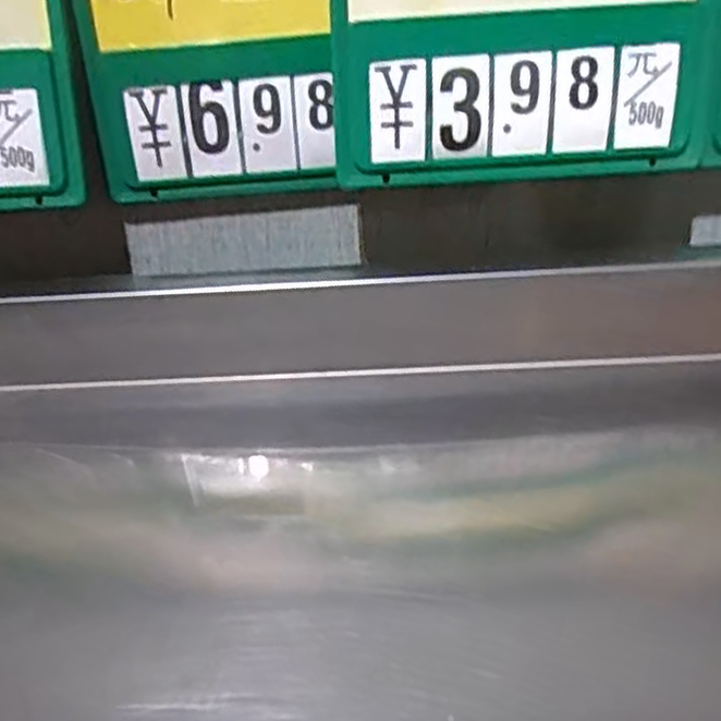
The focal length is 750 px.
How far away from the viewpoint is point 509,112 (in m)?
0.47

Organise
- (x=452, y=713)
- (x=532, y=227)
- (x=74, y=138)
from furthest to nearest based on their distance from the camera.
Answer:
(x=452, y=713)
(x=532, y=227)
(x=74, y=138)

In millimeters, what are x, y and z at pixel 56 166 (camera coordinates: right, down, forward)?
(-185, -113, 471)

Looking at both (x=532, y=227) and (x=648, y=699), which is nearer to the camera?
(x=532, y=227)

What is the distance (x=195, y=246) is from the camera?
0.53 m

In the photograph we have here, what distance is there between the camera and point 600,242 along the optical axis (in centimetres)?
53.9

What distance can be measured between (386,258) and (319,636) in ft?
2.00

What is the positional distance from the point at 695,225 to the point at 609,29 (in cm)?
14.5

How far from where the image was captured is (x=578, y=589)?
961mm

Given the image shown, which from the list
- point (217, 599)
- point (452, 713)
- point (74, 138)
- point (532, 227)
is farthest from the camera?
point (452, 713)

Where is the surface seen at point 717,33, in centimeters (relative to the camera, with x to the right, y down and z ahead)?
(20.0, -17.9, 47.4)

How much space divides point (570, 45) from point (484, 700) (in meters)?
0.80

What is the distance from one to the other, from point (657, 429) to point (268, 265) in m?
0.35

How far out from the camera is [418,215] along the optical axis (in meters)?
0.53

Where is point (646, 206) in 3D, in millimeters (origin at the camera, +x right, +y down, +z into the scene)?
(187, -96, 530)

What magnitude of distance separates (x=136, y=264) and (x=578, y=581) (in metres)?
0.71

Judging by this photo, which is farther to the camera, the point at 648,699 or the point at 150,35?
the point at 648,699

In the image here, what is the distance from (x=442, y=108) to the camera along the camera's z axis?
464mm

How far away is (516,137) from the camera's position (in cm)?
46.9

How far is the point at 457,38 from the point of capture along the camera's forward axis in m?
0.46

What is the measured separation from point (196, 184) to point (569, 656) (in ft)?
2.52

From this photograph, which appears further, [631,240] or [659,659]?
[659,659]

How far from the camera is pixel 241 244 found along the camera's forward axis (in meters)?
0.53
